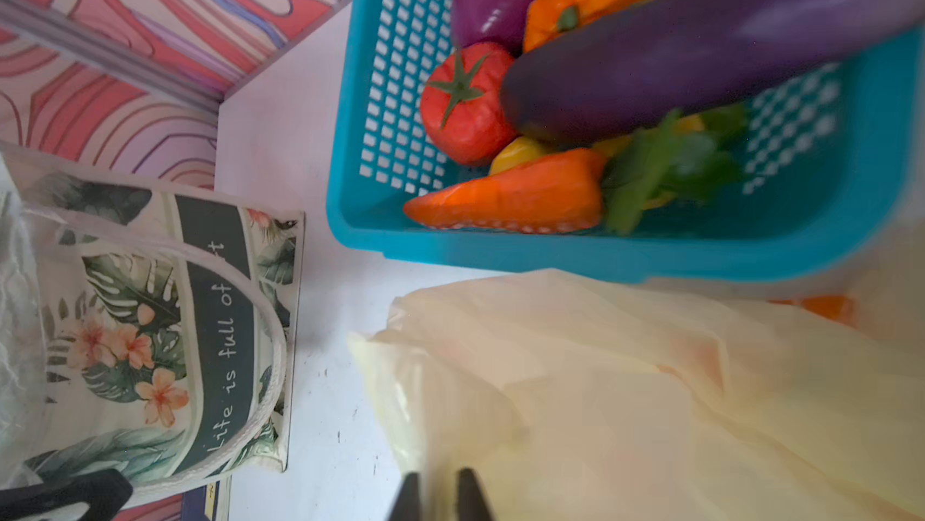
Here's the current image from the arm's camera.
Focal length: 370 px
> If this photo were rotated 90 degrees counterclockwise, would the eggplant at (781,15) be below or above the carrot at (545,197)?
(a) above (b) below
a
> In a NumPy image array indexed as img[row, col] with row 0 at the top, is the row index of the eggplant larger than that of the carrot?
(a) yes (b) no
b
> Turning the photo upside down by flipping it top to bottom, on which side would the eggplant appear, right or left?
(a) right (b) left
a
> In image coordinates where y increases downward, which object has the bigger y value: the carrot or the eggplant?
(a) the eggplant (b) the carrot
b
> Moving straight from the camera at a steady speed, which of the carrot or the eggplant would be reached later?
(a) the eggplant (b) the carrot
b
